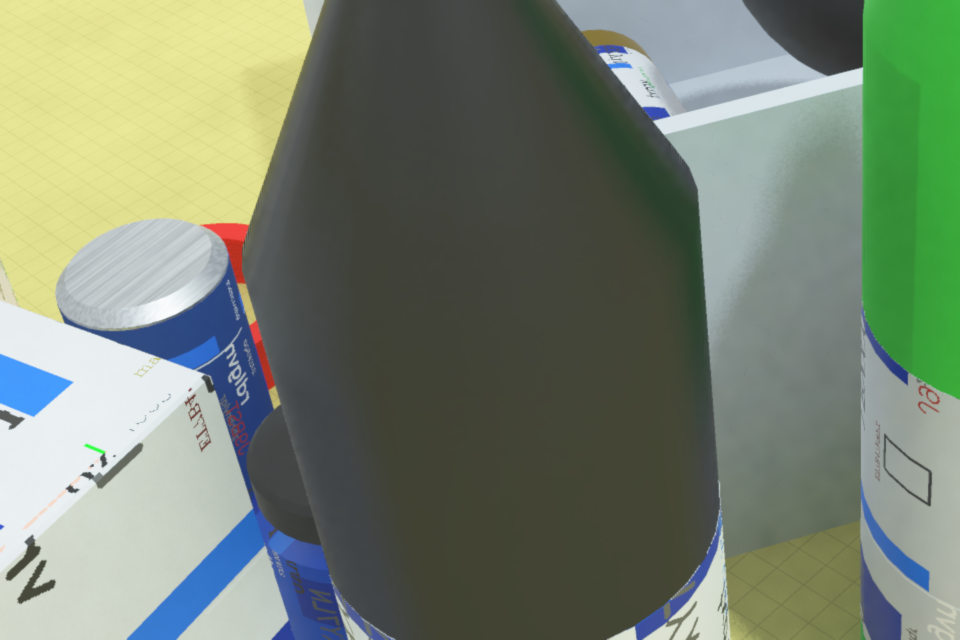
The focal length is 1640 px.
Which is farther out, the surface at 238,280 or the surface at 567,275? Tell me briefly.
The surface at 238,280 is further.
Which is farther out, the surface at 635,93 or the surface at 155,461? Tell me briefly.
The surface at 635,93 is further.
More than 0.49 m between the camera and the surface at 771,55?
yes
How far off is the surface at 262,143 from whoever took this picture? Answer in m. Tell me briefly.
The camera is 0.798 m from the surface at 262,143.
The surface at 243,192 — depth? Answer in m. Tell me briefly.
Looks like 0.766 m.
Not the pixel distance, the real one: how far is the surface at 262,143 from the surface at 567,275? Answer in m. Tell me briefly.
They're about 0.538 m apart.
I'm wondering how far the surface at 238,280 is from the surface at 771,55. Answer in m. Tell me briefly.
Roughly 0.278 m.
